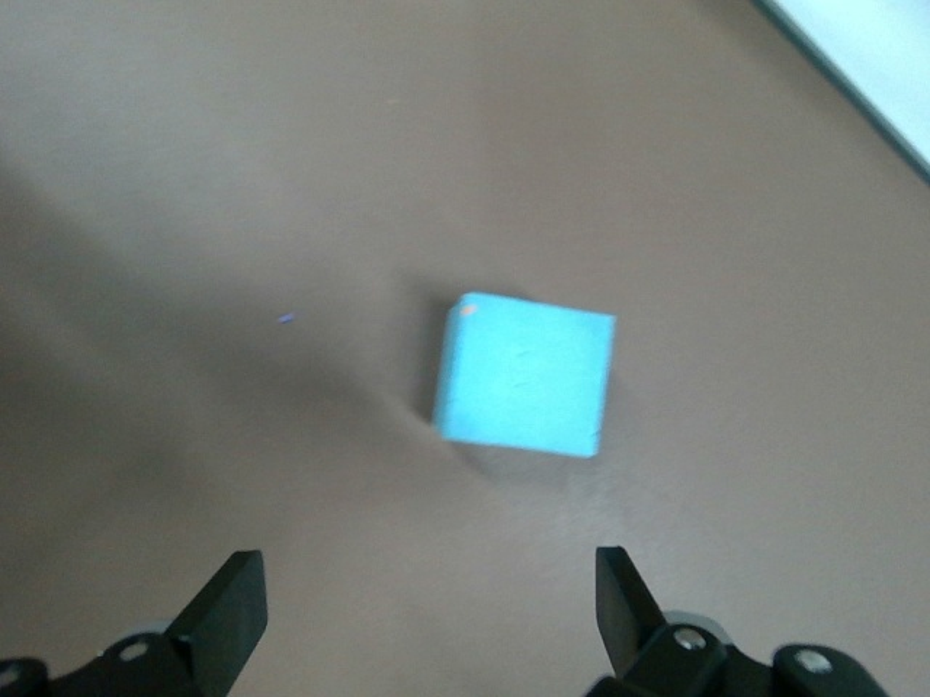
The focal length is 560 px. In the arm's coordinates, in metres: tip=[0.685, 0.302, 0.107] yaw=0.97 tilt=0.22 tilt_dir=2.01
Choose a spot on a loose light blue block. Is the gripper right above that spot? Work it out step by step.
Loose light blue block: pixel (523, 375)
Spot straight below the gripper: (418, 490)
Offset right in the image ≈ 0.040 m
Offset up in the image ≈ 0.054 m
Image right, in the arm's axes = (cos(yaw), sin(yaw)) = (cos(0.97), sin(0.97)) = (0.565, 0.825)
Image up, in the arm's axes = (-sin(yaw), cos(yaw)) = (-0.825, 0.565)
Move = offset right · image right + offset up · image up = 0.040 · (0.565, 0.825) + 0.054 · (-0.825, 0.565) = (-0.022, 0.064) m
Goal = tip + move = (0.685, 0.302) + (-0.022, 0.064) = (0.663, 0.366) m
Length of the move = √((-0.022)² + 0.064²) = 0.068 m
Lined up (within 0.02 m)? 0.068 ≥ 0.02, so no
